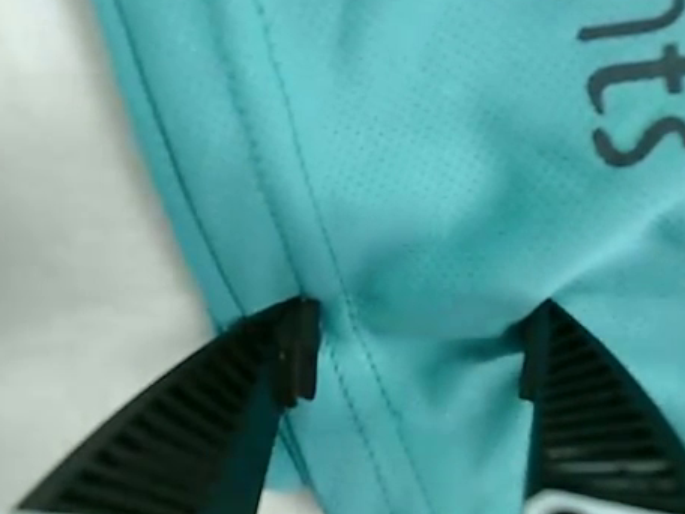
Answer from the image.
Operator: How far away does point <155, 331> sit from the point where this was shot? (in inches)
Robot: 5.2 in
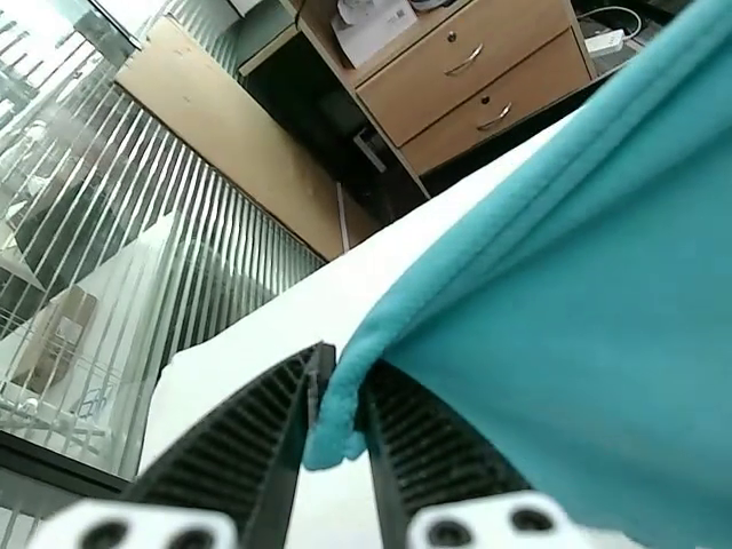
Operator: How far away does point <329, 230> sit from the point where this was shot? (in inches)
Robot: 67.8 in
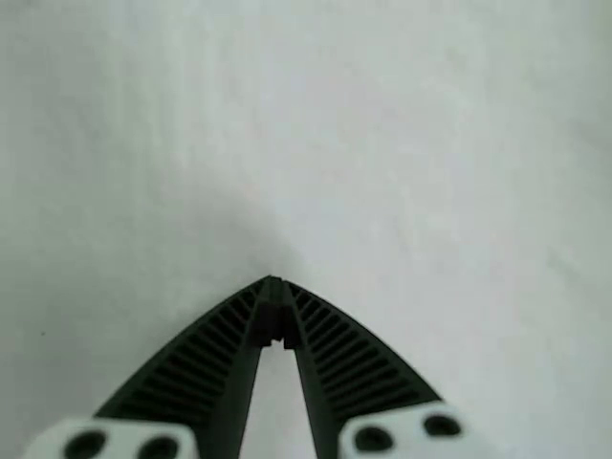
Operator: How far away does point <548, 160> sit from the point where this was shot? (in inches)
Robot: 4.5 in
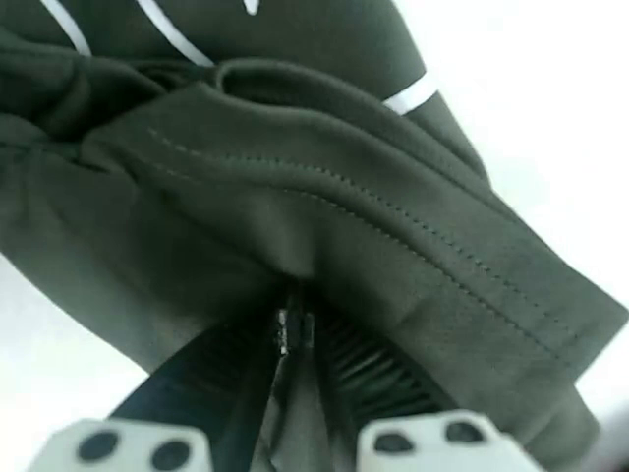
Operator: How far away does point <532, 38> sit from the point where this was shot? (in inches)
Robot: 4.2 in
